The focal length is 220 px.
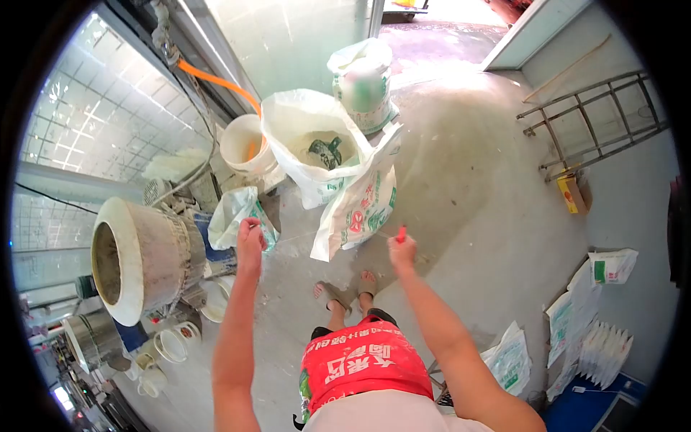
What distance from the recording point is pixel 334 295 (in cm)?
135.4

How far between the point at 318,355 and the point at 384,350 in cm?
21.3

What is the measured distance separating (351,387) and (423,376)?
0.633ft

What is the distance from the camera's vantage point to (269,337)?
139.0 centimetres

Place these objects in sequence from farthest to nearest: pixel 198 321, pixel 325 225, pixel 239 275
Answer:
pixel 198 321
pixel 325 225
pixel 239 275

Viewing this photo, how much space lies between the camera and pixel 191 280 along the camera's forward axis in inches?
33.09

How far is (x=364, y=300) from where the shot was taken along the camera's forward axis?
48.23 inches

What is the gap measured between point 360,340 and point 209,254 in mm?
883

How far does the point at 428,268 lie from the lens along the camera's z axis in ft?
4.406

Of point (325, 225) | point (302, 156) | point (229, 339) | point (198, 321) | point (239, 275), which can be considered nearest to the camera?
point (229, 339)

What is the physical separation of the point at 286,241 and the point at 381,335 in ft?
2.972

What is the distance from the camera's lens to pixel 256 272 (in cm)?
40.6

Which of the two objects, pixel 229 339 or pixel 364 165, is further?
pixel 364 165

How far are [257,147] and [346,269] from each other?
909mm

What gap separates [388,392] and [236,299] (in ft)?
1.085

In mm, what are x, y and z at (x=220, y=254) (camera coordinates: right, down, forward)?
(-700, 121, 1057)

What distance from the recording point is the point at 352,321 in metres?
1.353

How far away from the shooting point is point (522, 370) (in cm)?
140.5

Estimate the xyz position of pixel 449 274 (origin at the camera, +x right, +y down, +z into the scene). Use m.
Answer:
(0.653, 0.276, 1.323)

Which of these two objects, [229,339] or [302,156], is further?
[302,156]

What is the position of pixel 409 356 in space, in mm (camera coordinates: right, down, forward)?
(168, 345, 533)

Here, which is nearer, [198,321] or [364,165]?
[364,165]

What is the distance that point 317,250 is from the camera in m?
0.591
